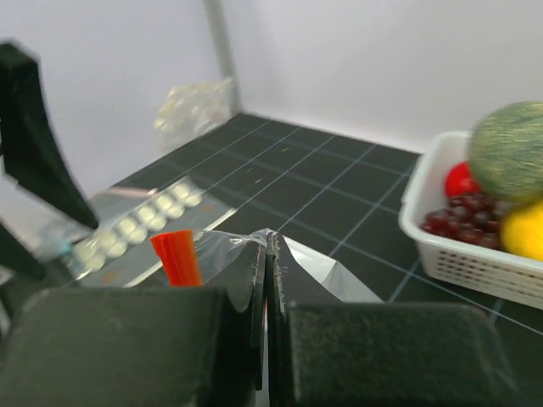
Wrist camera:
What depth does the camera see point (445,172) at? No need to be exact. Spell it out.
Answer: Fifty-two centimetres.
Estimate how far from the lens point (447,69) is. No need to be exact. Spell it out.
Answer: Fifty-eight centimetres.
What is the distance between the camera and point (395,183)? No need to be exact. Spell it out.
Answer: Sixty-one centimetres.
